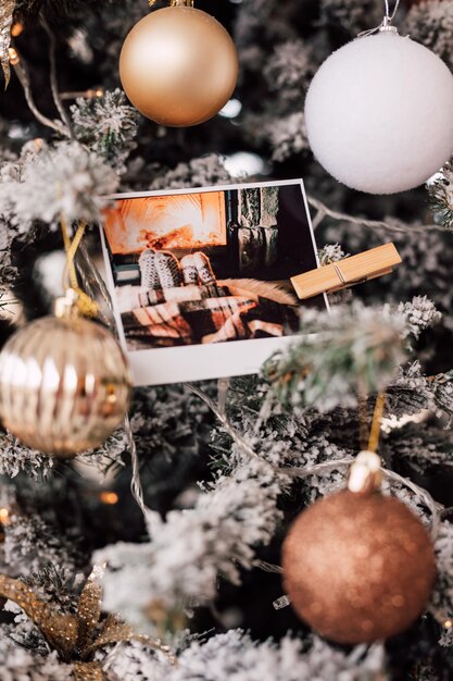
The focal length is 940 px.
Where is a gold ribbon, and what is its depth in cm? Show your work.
Location: (71, 269)
Edges: (63, 215), (86, 316)
Span in pixels = √((86 − 63)² + (316 − 215)²) = 104 px
Physical span ≈ 4.7 cm
Distance from the camera = focal length × physical span ÷ span in pixels = 940 × 4.7 ÷ 104 = 42.5 cm
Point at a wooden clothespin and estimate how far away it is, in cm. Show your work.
Location: (347, 272)
Edges: (294, 288), (399, 254)
Span in pixels = √((399 − 294)² + (288 − 254)²) = 110 px
Physical span ≈ 5.6 cm
Distance from the camera = focal length × physical span ÷ span in pixels = 940 × 5.6 ÷ 110 = 47.9 cm
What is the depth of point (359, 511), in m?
0.390
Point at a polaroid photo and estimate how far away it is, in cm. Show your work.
Location: (208, 277)
Edges: (121, 336), (307, 208)
Span in pixels = √((307 − 121)² + (336 − 208)²) = 226 px
Physical span ≈ 11.4 cm
Distance from the camera = focal length × physical span ÷ span in pixels = 940 × 11.4 ÷ 226 = 47.4 cm
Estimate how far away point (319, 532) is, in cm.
39.0
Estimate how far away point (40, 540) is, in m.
0.555
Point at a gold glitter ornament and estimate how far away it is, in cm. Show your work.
Location: (359, 564)
Edges: (356, 466), (361, 642)
Span in pixels = √((361 − 356)² + (642 − 466)²) = 176 px
Physical span ≈ 7.3 cm
Distance from the camera = focal length × physical span ÷ span in pixels = 940 × 7.3 ÷ 176 = 39.0 cm
